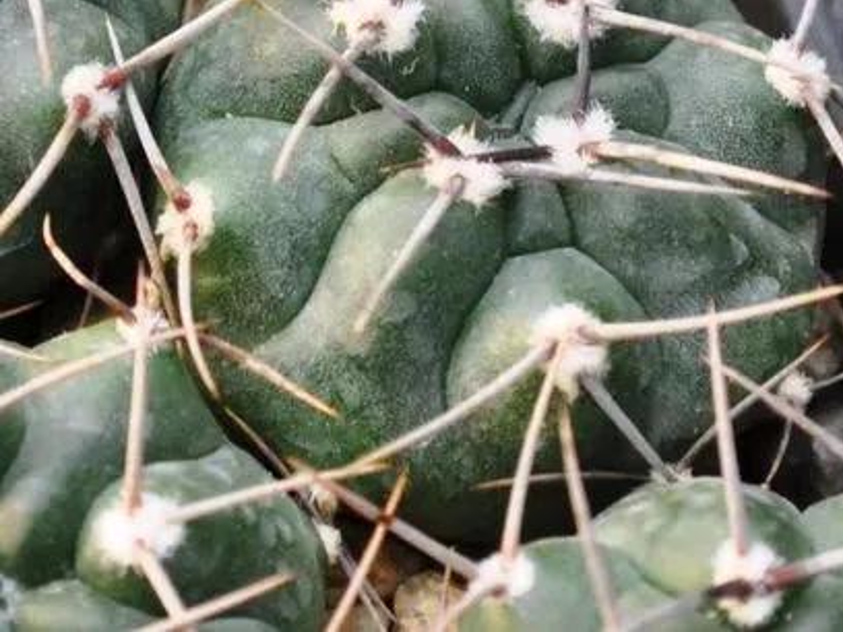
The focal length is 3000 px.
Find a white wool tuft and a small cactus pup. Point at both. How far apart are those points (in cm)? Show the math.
White wool tuft: pixel (571, 9), depth ≈ 24.5 cm
Small cactus pup: pixel (486, 180), depth ≈ 23.4 cm
Gap across the image ≈ 1.5 cm
Depth gap = 24.5 - 23.4 = 1.1 cm
Straight-line distance = sqrt(gap across the image^2 + depth gap^2) = sqrt(1.5^2 + 1.1^2) = 1.9 cm
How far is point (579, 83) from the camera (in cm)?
24.1
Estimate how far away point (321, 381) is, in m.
0.236
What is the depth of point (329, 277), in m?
0.237
